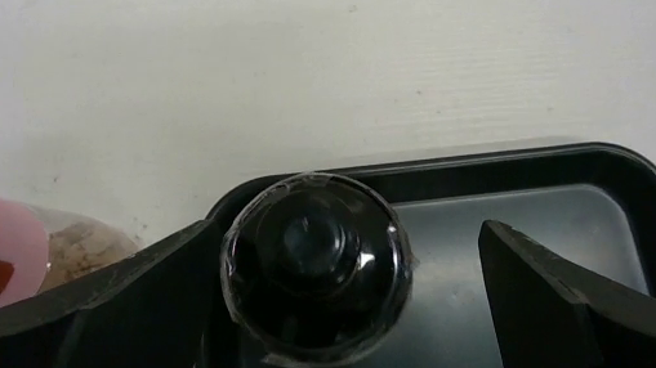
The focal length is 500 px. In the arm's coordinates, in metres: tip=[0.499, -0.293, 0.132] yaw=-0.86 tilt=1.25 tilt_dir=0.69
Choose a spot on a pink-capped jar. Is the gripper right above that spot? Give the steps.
Pink-capped jar: at (22, 250)
Spot straight below the gripper: (348, 232)
Error right in the picture ≈ -0.111 m
Error up in the picture ≈ 0.000 m
Picture right, in the arm's axes = (cos(yaw), sin(yaw)) = (cos(-0.86), sin(-0.86)) = (0.652, -0.758)
Picture up, in the arm's axes = (-sin(yaw), cos(yaw)) = (0.758, 0.652)
Move = error right · picture right + error up · picture up = -0.111 · (0.652, -0.758) + 0.000 · (0.758, 0.652) = (-0.072, 0.084) m
Target = tip + move = (0.499, -0.293) + (-0.072, 0.084) = (0.427, -0.209) m
Distance to move = √((-0.072)² + 0.084²) = 0.111 m
Lined up (within 0.02 m)? 0.111 ≥ 0.02, so no
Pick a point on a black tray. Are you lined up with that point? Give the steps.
Black tray: at (541, 188)
Spot straight below the gripper: (348, 232)
Error right in the picture ≈ 0.107 m
Error up in the picture ≈ 0.054 m
Picture right, in the arm's axes = (cos(yaw), sin(yaw)) = (cos(-0.86), sin(-0.86)) = (0.652, -0.758)
Picture up, in the arm's axes = (-sin(yaw), cos(yaw)) = (0.758, 0.652)
Move = error right · picture right + error up · picture up = 0.107 · (0.652, -0.758) + 0.054 · (0.758, 0.652) = (0.111, -0.046) m
Target = tip + move = (0.499, -0.293) + (0.111, -0.046) = (0.610, -0.339) m
Distance to move = √(0.111² + (-0.046)²) = 0.120 m
Lined up (within 0.02 m)? 0.120 ≥ 0.02, so no
